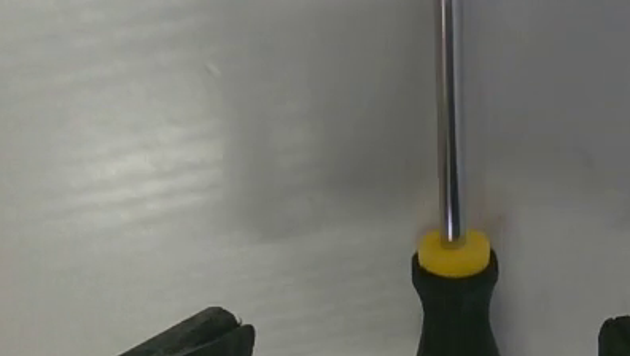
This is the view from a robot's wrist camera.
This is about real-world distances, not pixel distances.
How much is the distance from the spot at (x=245, y=216) to the spot at (x=253, y=18)?
5.0 cm.
Estimate how far from the lens the spot at (x=393, y=178) is.
17.3 cm.
Measured from the camera, is the spot at (x=253, y=18) farther than the spot at (x=508, y=283)? (yes/no)
No.
What's the range from the camera to the spot at (x=245, y=216)?
18.0 cm.
I'm checking: the spot at (x=301, y=305) further than 11 cm from the camera? (yes/no)
Yes.
Where along the depth axis is the spot at (x=24, y=139), counting from the camera?
17.4 cm.
What is the distance between the camera and the spot at (x=212, y=158)?
17.4 cm.
